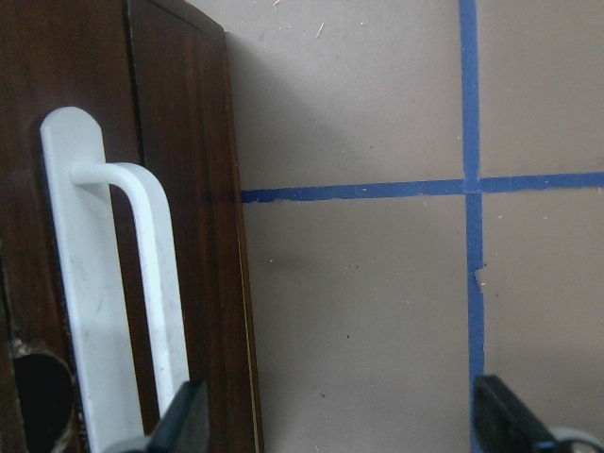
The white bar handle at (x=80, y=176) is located 122 millimetres from the end effector's fingertips.
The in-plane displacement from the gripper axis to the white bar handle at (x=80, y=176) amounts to 94 millimetres to the left and 77 millimetres up.
